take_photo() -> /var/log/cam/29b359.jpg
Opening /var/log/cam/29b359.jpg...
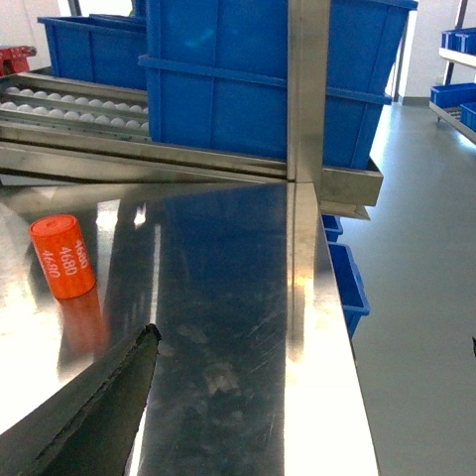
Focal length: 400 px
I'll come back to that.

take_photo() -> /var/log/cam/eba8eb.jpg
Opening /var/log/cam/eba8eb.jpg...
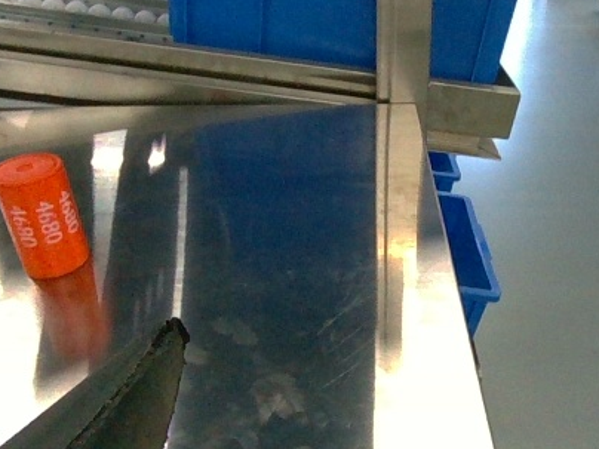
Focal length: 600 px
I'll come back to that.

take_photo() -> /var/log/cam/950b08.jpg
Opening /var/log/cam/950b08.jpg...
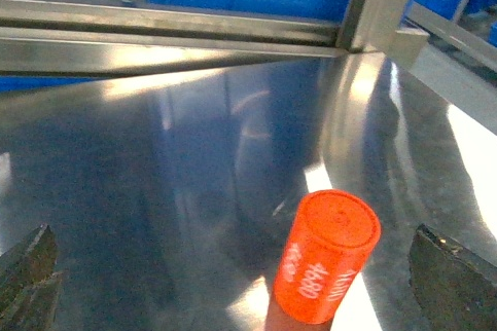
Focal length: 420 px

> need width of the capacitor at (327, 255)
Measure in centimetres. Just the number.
4.4
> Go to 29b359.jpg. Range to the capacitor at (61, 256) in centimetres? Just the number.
41.7
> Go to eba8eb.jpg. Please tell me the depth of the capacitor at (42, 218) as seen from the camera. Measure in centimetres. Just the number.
41.9
